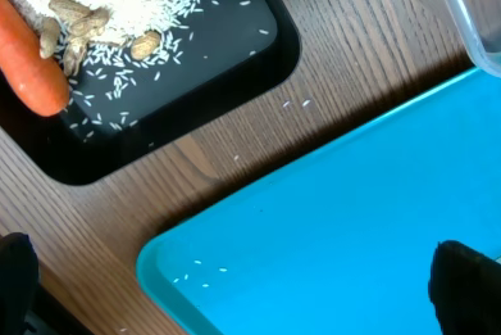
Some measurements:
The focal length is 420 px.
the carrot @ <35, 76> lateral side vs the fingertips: Left
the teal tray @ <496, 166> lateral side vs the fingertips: Right
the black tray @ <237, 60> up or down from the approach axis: Down
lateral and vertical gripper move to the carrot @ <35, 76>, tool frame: Left 4.8 inches; down 0.9 inches
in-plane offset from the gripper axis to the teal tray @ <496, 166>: Right 7.8 inches; down 4.1 inches
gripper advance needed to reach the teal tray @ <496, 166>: 7.5 inches
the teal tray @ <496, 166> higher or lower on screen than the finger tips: Higher
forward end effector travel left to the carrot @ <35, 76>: 6.6 inches
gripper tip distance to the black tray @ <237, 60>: 7.7 inches
